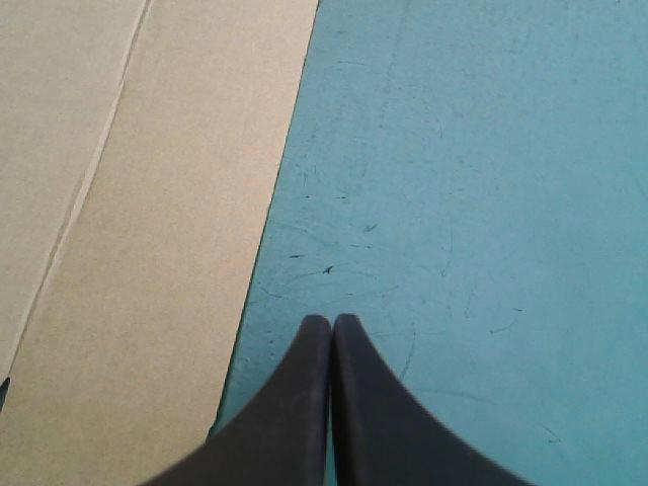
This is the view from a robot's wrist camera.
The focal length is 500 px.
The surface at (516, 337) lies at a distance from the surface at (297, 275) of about 118 mm.
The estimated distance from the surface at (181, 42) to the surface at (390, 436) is 280 mm.
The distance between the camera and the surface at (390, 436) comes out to 71 mm.
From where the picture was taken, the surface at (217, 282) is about 258 mm away.
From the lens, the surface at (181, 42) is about 298 mm away.
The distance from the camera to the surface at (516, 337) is 261 mm.
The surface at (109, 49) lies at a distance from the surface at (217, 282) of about 153 mm.
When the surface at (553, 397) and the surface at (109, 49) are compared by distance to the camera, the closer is the surface at (553, 397).
